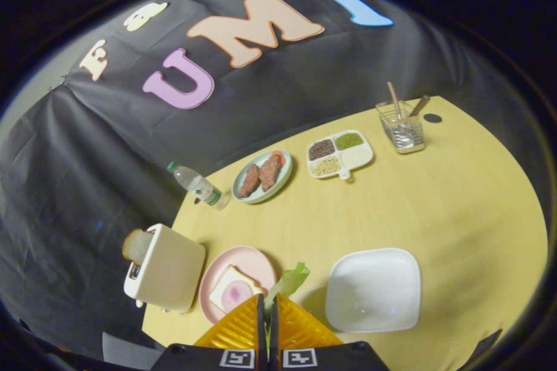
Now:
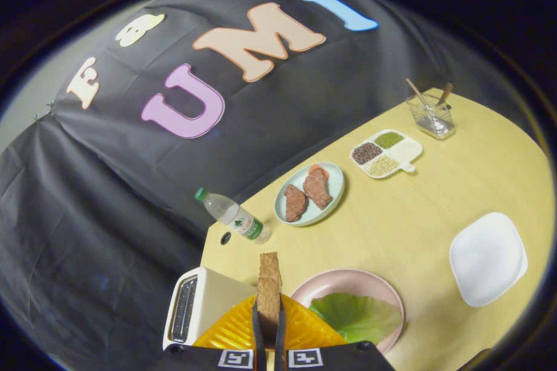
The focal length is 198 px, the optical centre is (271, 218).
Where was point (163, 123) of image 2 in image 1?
[160, 95]
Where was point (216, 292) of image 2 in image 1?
[165, 249]
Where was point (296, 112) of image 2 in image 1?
[280, 97]
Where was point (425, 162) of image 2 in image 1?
[368, 173]
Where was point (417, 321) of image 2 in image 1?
hidden
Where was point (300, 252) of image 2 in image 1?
[239, 224]
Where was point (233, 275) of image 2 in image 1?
[189, 234]
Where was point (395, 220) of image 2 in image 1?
[310, 218]
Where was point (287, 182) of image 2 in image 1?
[251, 162]
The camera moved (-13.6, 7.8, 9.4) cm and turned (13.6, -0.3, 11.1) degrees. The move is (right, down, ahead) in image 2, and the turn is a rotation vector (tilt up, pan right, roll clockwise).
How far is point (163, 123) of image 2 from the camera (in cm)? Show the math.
Match in image 1: (160, 95)
Lens distortion: too large to triangulate
Depth ≈ 60.2 cm
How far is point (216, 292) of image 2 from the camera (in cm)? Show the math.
Match in image 1: (165, 249)
Lens distortion: too large to triangulate
Depth ≈ 29.9 cm
